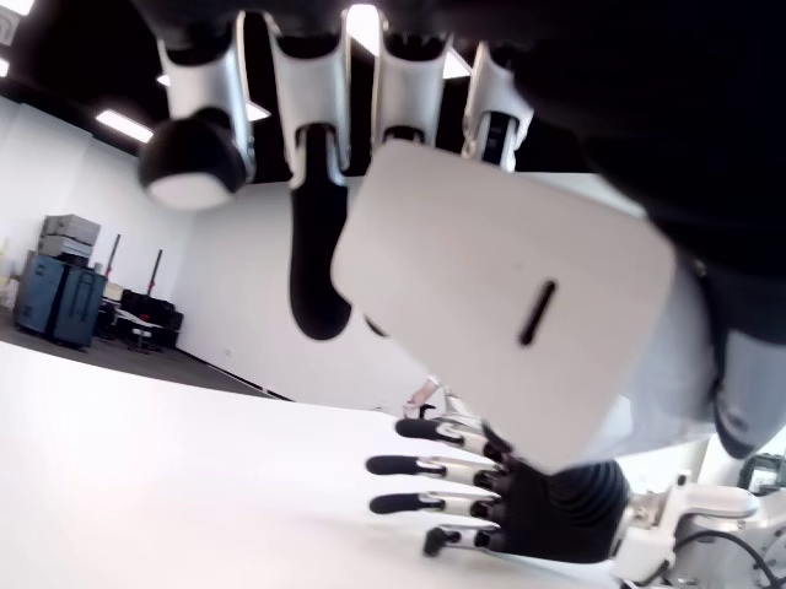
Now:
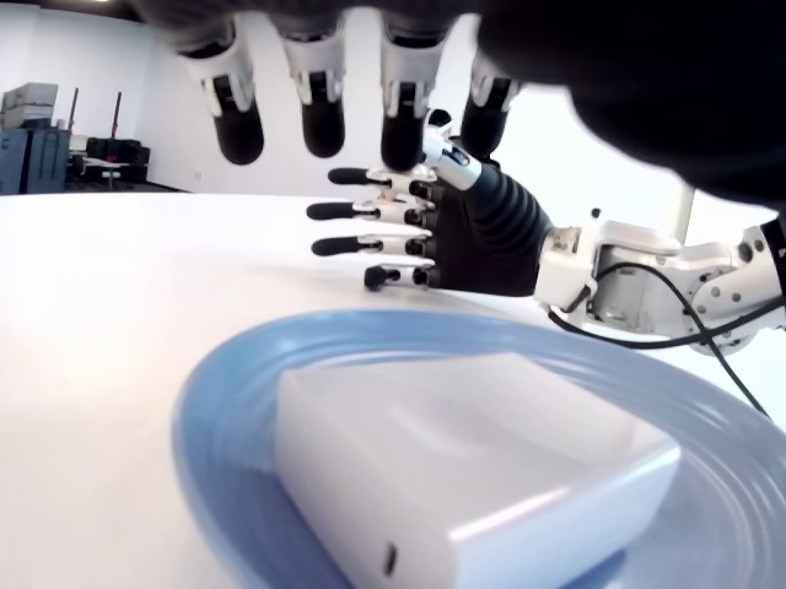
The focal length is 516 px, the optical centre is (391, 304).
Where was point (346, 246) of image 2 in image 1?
[406, 503]
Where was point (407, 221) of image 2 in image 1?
[475, 482]
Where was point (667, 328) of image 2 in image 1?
[735, 585]
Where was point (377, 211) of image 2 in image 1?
[443, 469]
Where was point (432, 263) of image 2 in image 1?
[497, 526]
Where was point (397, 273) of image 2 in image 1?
[458, 535]
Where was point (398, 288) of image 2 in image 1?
[456, 551]
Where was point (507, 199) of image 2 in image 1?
[593, 481]
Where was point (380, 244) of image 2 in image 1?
[442, 504]
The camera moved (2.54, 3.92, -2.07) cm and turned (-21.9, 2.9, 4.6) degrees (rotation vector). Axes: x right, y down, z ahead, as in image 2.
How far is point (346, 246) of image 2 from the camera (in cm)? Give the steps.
Match in image 1: (406, 503)
Lens distortion: too large to triangulate
Depth by eye: about 31.1 cm
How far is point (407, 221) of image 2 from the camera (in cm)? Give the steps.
Match in image 1: (475, 482)
Lens distortion: too large to triangulate
Depth by eye: about 30.0 cm
